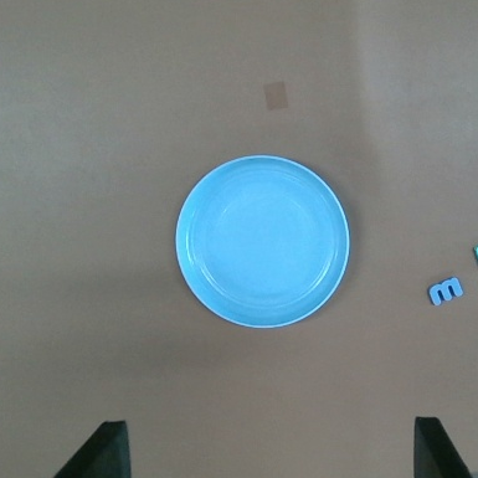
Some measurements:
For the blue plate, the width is 19.8 cm.
